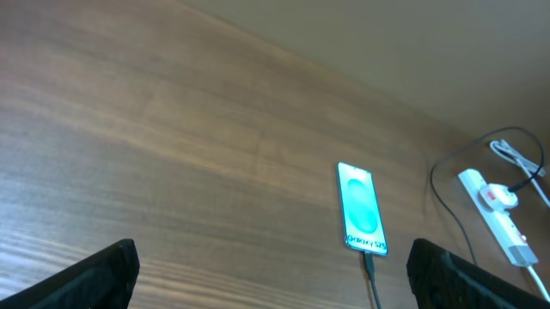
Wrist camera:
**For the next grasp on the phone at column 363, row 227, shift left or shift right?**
right

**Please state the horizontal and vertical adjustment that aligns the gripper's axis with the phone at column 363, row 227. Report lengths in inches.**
5.0 in right and 7.8 in down

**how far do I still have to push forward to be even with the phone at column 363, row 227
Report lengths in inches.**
9.6 in

